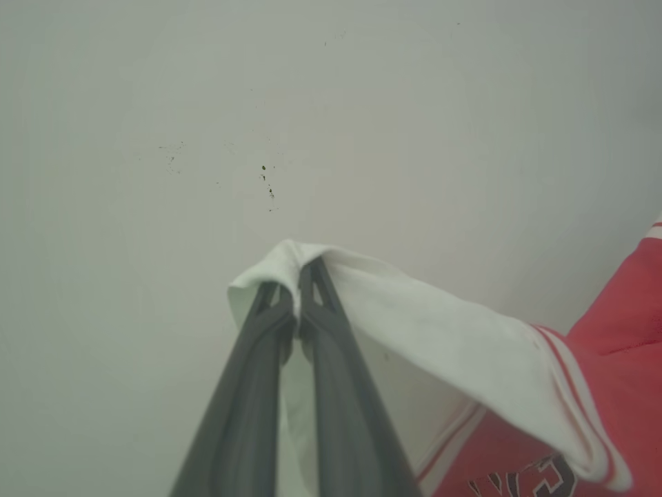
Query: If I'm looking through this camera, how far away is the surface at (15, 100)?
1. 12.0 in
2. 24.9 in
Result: 1
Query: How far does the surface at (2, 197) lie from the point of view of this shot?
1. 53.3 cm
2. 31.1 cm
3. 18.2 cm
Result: 2
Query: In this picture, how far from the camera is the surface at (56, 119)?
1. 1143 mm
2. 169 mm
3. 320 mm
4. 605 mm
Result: 3
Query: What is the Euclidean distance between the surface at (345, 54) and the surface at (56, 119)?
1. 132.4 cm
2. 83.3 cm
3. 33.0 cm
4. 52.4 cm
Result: 3
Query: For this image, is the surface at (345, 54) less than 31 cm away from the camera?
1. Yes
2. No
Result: 2
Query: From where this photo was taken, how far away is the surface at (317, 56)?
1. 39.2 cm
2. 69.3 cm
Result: 1
